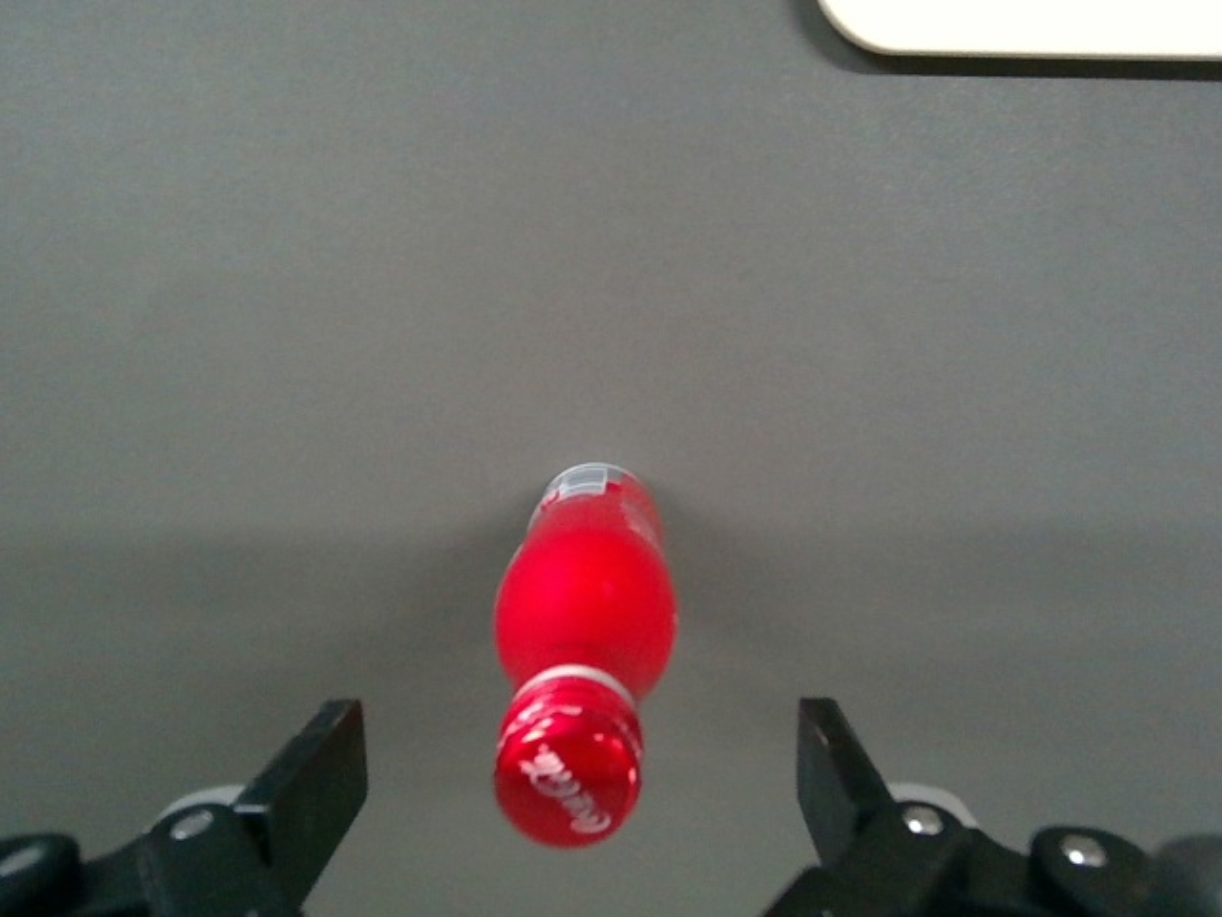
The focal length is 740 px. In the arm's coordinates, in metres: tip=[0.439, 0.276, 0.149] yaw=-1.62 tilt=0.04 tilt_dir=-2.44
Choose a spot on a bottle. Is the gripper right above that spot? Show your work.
Bottle: pixel (583, 597)
Going straight down, the gripper lands at: (573, 712)
Error right in the image ~ 0.001 m
Error up in the image ~ 0.014 m
Image right, in the arm's axes = (cos(yaw), sin(yaw)) = (cos(-1.62), sin(-1.62)) = (-0.049, -0.999)
Image up, in the arm's axes = (-sin(yaw), cos(yaw)) = (0.999, -0.049)
Move = error right * image right + error up * image up = 0.001 * (-0.049, -0.999) + 0.014 * (0.999, -0.049) = (0.014, -0.002) m
Target = tip + move = (0.439, 0.276) + (0.014, -0.002) = (0.453, 0.274) m
Distance to move = sqrt(0.014**2 + (-0.002)**2) = 0.014 m
Lined up (within 0.02 m)? 0.014 < 0.02, so yes
